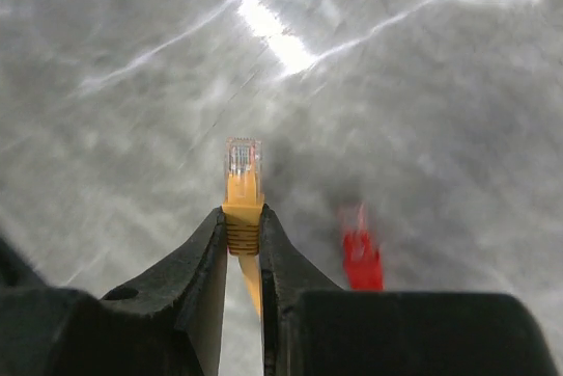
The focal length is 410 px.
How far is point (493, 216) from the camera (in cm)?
13.8
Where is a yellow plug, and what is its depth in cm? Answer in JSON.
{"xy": [244, 197], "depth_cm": 13.7}
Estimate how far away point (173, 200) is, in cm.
18.2
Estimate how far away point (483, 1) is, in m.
0.12
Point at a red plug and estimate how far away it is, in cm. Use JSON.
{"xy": [361, 263], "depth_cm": 15.3}
